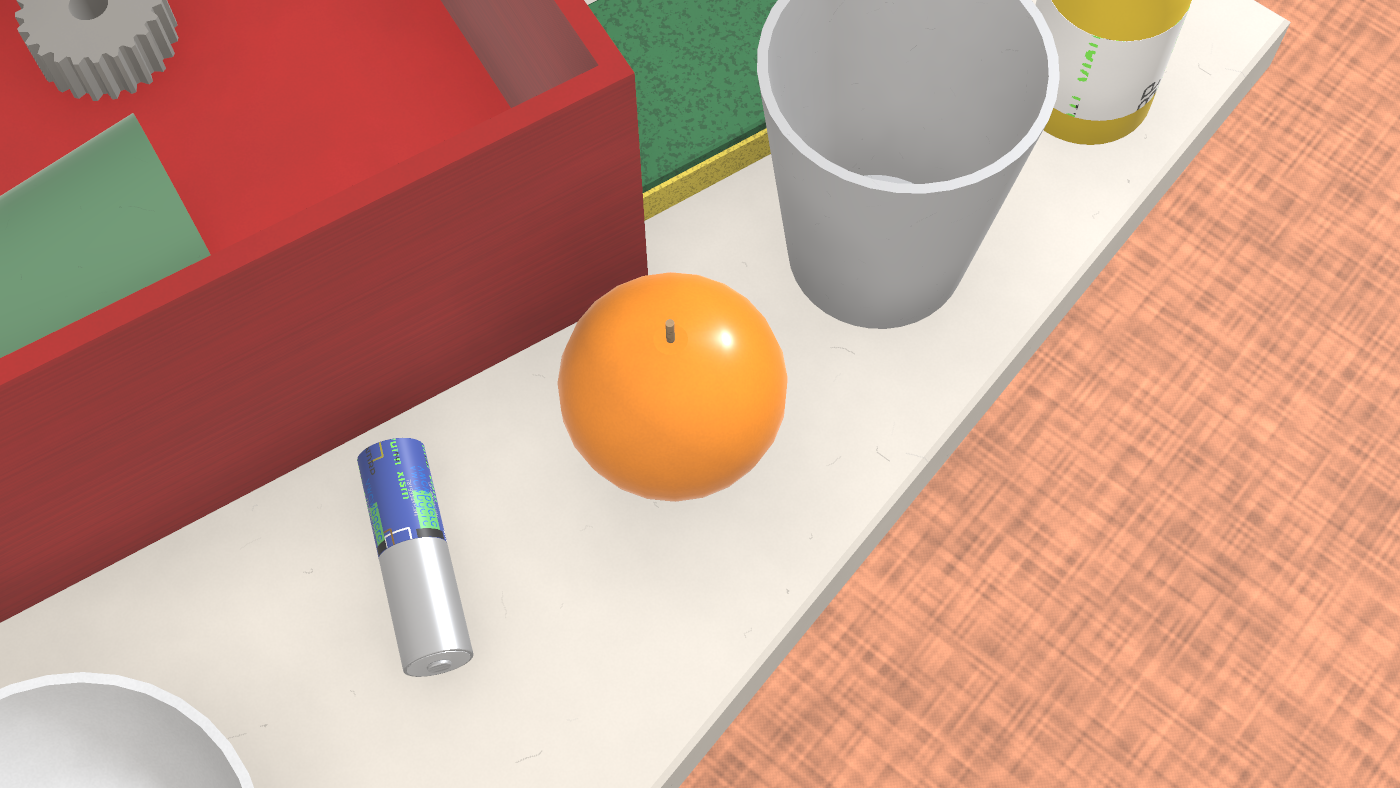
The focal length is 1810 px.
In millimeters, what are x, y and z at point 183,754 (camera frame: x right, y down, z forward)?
(-147, 102, 514)

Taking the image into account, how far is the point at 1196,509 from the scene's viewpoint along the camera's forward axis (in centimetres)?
126.2

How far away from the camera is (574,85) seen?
48.5 cm

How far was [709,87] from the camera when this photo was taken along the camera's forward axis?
0.60 m

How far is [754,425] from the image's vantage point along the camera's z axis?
52.3 centimetres

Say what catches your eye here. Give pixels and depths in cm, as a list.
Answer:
- cup (902, 127): 58.6 cm

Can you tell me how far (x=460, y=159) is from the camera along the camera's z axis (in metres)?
0.48

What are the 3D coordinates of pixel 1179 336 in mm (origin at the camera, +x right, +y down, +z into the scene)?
(350, -42, 1319)

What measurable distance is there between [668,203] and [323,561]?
16.3 cm

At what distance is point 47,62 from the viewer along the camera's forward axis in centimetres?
61.0

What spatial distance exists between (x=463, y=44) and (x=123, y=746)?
0.866 ft

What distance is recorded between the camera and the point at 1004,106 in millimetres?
542

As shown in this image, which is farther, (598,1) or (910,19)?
(598,1)

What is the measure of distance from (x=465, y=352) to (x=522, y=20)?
104 millimetres

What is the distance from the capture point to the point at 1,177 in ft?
2.00

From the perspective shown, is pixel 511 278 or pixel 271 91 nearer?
pixel 511 278

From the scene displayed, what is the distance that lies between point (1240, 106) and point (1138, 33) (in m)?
0.90
